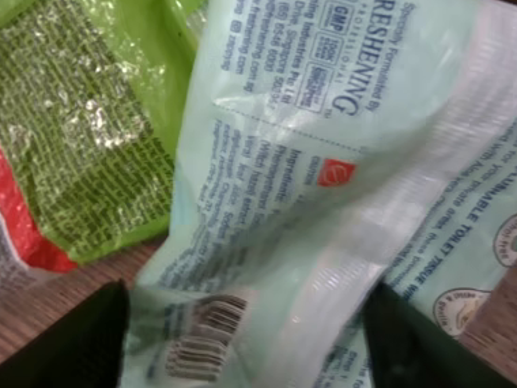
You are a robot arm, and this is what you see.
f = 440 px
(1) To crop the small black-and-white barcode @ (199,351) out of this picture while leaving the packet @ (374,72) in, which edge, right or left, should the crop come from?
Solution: left
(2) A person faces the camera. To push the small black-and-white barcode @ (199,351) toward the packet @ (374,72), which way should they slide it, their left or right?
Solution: left
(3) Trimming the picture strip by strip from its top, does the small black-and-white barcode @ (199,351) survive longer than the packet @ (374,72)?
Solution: yes
